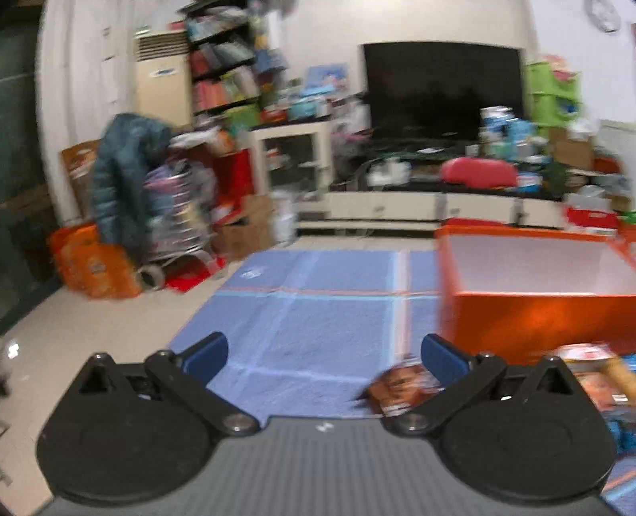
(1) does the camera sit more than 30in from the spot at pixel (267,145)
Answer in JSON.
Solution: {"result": true}
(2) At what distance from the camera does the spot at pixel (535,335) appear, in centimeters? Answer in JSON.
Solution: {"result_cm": 21.4}
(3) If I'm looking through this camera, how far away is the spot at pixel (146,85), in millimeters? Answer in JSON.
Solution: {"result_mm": 1676}
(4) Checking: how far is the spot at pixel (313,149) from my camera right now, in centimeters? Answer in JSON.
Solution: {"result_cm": 167.7}
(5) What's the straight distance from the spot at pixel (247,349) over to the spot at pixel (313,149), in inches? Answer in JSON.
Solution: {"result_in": 60.2}
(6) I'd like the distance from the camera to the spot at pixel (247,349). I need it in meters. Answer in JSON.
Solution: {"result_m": 0.348}
